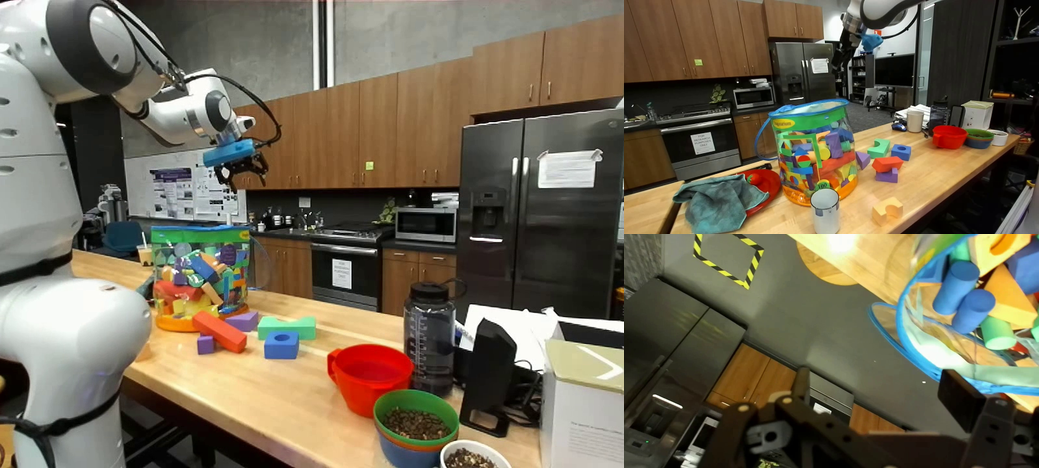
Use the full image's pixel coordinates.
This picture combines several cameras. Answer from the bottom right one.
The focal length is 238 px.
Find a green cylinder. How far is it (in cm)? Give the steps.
Position in the image: (997, 332)
Endpoints: (994, 317), (1002, 350)
Apparent span = sqrt((1002 - 994)^2 + (350 - 317)^2) = 34 px
True span: about 5.1 cm
Distance = focal length * true span / apparent span = 238 * 5.1 / 34 = 35.7 cm
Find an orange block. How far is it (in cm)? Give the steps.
Position in the image: (1008, 299)
Endpoints: (989, 279), (1024, 328)
Apparent span = sqrt((1024 - 989)^2 + (328 - 279)^2) = 60 px
True span: about 8.9 cm
Distance = focal length * true span / apparent span = 238 * 8.9 / 60 = 35.3 cm
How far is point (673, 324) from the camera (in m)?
2.063
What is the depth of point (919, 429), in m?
3.293
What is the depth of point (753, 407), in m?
0.106
